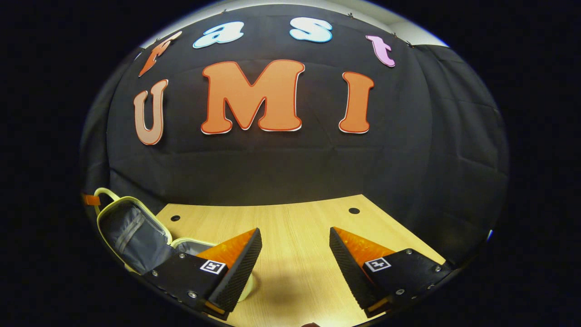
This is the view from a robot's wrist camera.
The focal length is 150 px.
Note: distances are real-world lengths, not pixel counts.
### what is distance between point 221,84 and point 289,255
Approx. 26.4 in.

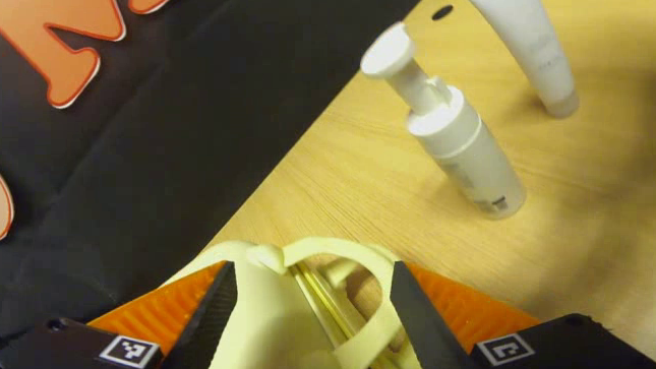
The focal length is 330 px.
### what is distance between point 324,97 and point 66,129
Approx. 22.0 in.

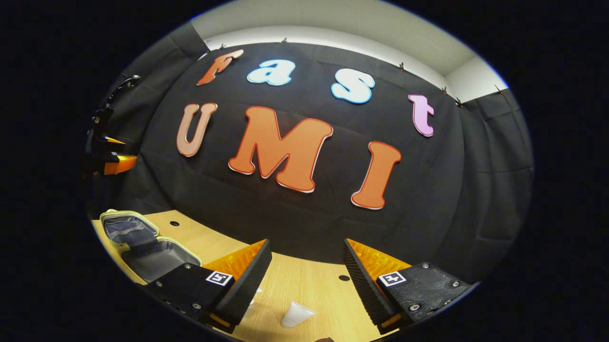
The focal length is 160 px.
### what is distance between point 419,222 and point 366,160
Approx. 18.4 in.

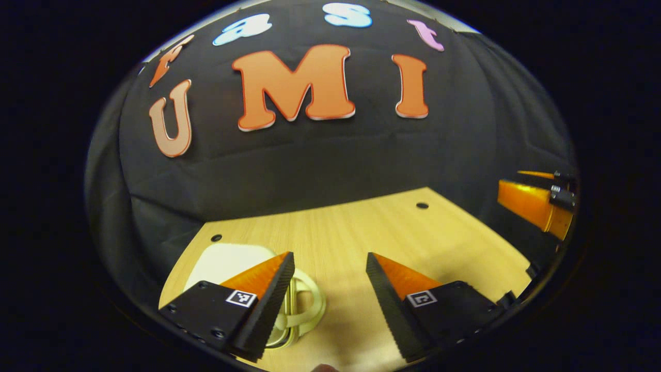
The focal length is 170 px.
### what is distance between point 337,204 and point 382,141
Approx. 13.5 in.

